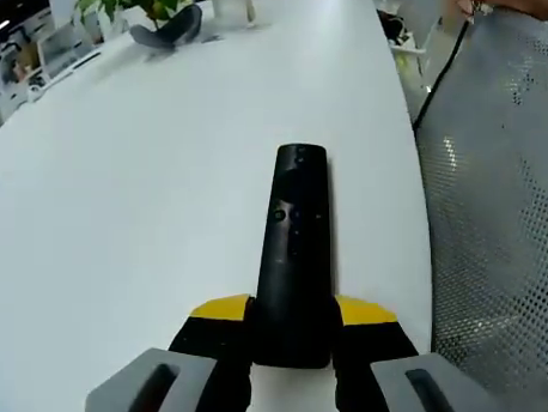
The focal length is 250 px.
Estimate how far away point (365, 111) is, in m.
0.254
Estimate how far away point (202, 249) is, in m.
0.152
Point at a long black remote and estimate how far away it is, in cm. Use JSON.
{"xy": [291, 310], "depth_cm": 9.9}
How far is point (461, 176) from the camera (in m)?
0.158
